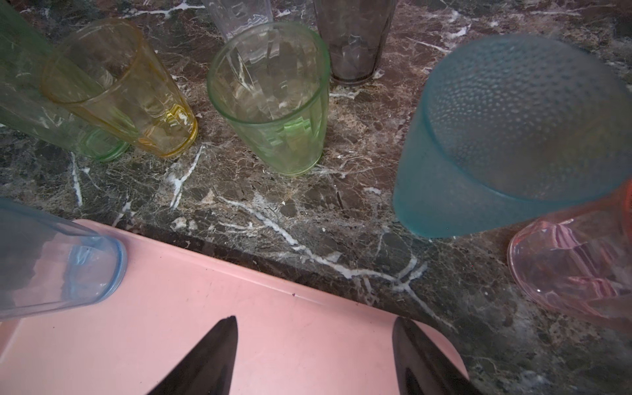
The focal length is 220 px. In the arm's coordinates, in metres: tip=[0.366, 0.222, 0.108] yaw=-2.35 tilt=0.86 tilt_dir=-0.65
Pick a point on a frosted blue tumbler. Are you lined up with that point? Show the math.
Frosted blue tumbler: pixel (62, 265)
Where the gripper would land if lowered vertically: (327, 316)
Error right in the image ≈ -0.186 m
Error up in the image ≈ 0.034 m
Image right, in the arm's axes = (cos(yaw), sin(yaw)) = (cos(-2.35), sin(-2.35)) = (-0.703, -0.711)
Image up, in the arm's axes = (-sin(yaw), cos(yaw)) = (0.711, -0.703)
Move = error right · image right + error up · image up = -0.186 · (-0.703, -0.711) + 0.034 · (0.711, -0.703) = (0.155, 0.108) m
New position = tip + move = (0.366, 0.222) + (0.155, 0.108) = (0.521, 0.330) m
Distance to move = √(0.155² + 0.108²) = 0.189 m
Lined up (within 0.02 m)? 0.189 ≥ 0.02, so no
